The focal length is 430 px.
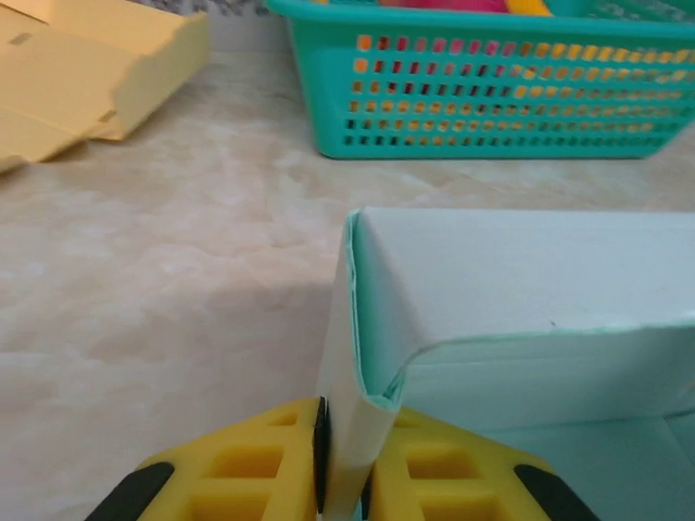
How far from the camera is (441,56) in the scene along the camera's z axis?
0.241 metres

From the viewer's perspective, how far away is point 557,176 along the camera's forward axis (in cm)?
31.6

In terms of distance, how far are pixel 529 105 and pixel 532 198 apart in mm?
61

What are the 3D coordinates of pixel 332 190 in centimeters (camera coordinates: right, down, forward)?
(-0.5, -4.8, 27.9)

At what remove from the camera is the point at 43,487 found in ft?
0.464

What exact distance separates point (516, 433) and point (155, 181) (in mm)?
244

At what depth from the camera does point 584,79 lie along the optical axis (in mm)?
267

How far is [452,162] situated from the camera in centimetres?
31.7

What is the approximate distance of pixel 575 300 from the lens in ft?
0.220

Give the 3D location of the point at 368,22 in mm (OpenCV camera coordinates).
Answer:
(14, -120, 210)

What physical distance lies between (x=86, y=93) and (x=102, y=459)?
29.5 cm

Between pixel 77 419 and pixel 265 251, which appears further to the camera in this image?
pixel 265 251

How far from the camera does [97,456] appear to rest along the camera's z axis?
149mm

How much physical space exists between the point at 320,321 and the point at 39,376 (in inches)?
4.62

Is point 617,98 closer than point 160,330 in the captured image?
No

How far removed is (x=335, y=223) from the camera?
0.254 meters

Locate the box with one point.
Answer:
[510, 271]

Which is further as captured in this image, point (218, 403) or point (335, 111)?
point (335, 111)
